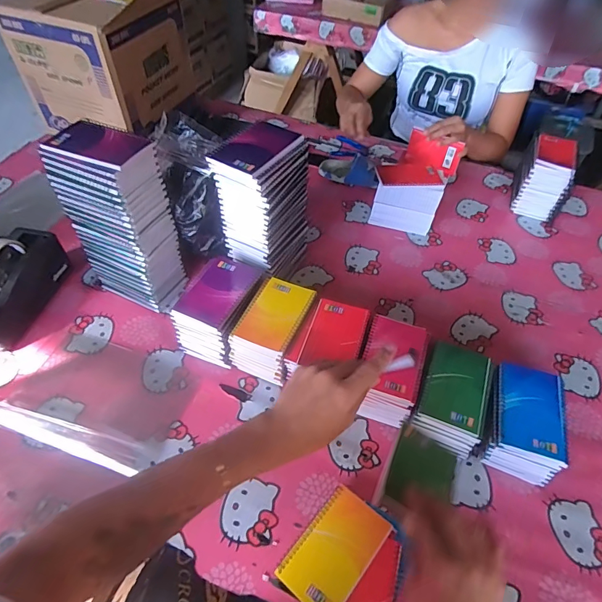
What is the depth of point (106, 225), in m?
0.624
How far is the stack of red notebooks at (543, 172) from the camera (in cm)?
96.4
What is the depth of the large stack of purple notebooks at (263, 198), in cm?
72.0
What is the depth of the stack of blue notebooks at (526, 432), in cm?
59.9
